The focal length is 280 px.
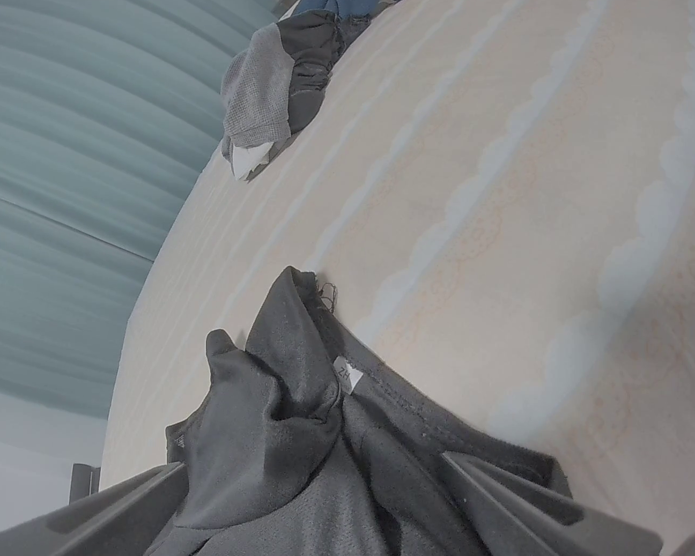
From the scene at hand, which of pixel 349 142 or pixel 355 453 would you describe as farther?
pixel 349 142

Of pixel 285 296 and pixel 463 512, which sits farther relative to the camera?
pixel 285 296

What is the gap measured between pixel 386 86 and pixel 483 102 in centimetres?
12.3

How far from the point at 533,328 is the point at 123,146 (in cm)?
177.1

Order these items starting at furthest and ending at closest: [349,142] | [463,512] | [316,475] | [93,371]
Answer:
[93,371] → [349,142] → [316,475] → [463,512]

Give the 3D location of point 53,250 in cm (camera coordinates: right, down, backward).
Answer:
(-174.6, -25.7, -113.8)

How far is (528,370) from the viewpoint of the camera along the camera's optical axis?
83 mm

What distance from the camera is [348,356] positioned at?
0.436 feet

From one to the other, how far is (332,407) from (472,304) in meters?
0.073

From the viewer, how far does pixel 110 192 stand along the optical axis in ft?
3.939

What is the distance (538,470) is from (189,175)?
5.698 feet

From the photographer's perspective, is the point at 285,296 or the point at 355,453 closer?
the point at 355,453

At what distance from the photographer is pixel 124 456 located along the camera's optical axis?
42.3 cm

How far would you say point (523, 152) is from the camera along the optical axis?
0.120 metres

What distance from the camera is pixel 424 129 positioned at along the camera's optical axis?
176mm

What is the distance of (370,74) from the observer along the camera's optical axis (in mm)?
277

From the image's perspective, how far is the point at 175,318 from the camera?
16.81 inches

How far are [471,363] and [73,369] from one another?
2.680 m

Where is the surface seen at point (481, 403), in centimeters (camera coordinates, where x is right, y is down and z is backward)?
(4.8, 4.2, -8.8)

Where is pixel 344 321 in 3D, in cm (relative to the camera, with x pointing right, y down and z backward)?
(-0.2, 2.3, -15.1)

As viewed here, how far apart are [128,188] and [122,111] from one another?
1.399ft

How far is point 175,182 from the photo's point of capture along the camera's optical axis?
4.474ft

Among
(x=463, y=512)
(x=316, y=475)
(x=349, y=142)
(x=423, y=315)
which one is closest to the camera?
(x=463, y=512)
